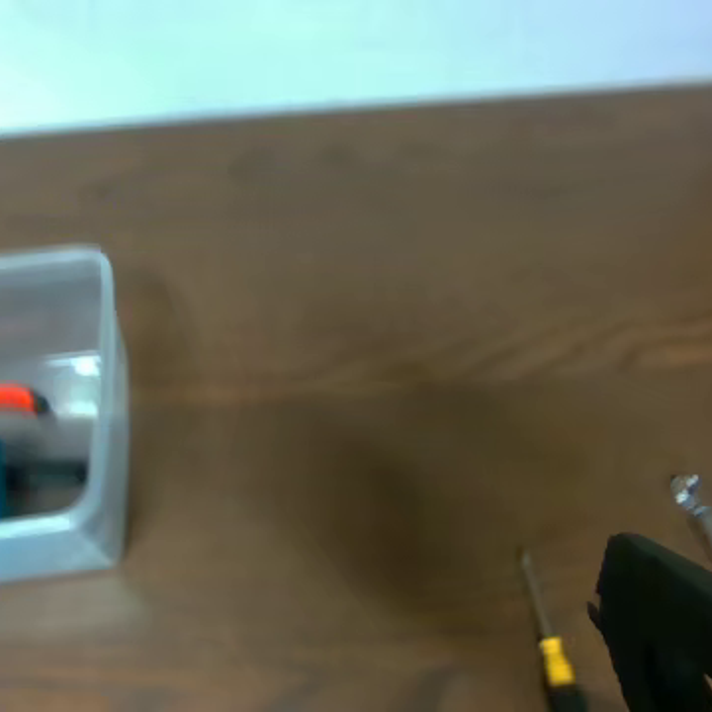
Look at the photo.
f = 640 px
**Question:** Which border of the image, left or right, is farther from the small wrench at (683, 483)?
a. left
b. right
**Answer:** a. left

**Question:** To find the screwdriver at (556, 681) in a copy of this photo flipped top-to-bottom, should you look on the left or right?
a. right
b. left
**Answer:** a. right

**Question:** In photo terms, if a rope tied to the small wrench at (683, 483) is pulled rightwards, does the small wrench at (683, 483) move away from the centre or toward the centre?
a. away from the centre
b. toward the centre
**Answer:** a. away from the centre

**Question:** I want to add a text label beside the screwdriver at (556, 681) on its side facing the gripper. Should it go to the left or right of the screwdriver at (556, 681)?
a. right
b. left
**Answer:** b. left

